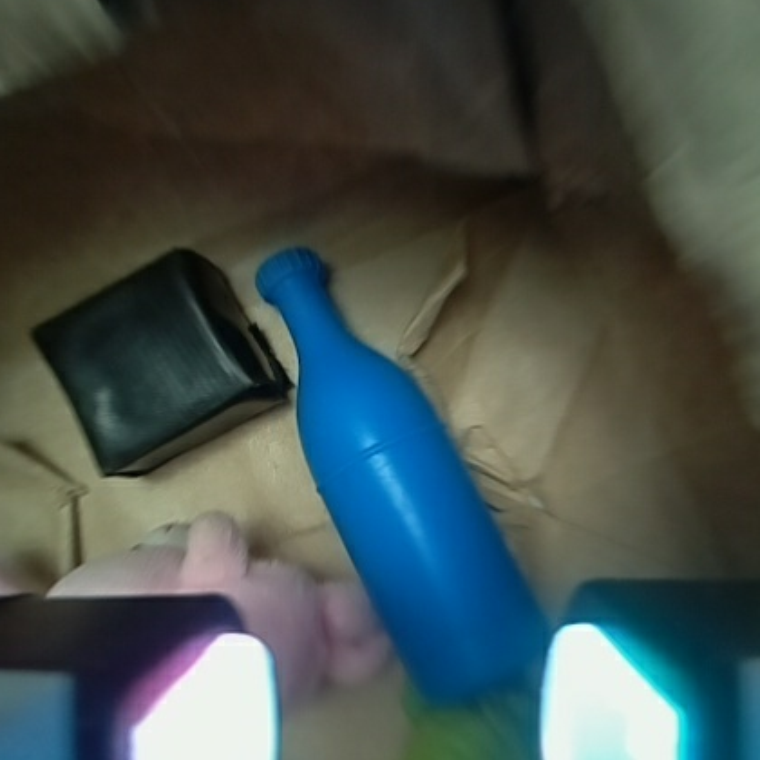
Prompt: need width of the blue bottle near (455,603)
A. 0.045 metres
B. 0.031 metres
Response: B.

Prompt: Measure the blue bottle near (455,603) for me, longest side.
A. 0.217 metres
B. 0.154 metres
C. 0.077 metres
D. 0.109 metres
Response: D.

